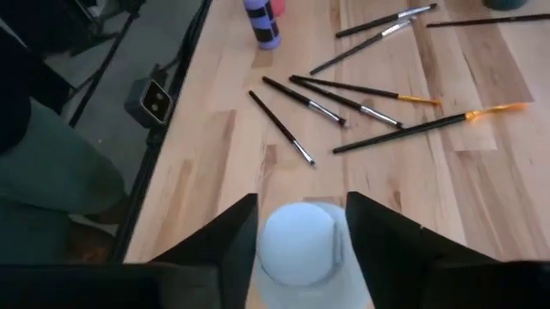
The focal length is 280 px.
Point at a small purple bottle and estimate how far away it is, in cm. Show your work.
Location: (256, 14)
Edge pixels: (252, 26), (274, 19)
Span in pixels = √((274 - 252)² + (26 - 19)²) = 23 px
Real span ≈ 3.1 cm
Depth = focal length × real span / span in pixels = 280 × 3.1 / 23 = 37.7 cm
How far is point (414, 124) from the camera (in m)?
0.283
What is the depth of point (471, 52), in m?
0.310
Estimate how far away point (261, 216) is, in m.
0.272
